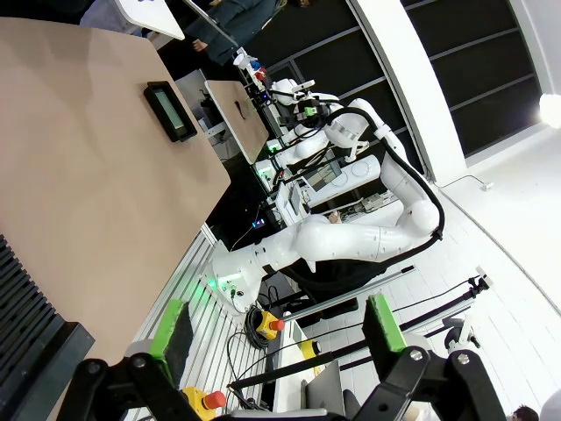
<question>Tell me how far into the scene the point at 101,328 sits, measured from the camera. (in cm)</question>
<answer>Somewhere near 36.0 cm.</answer>
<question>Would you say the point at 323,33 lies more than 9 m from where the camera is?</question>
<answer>Nope.</answer>
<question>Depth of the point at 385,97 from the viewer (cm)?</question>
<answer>The point at 385,97 sits about 441.8 cm away.</answer>
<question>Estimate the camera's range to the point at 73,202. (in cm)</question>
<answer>Roughly 40.4 cm from the viewpoint.</answer>
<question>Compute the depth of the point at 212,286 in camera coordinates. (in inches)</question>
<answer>36.3 in, roughly.</answer>
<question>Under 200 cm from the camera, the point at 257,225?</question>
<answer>Nope.</answer>
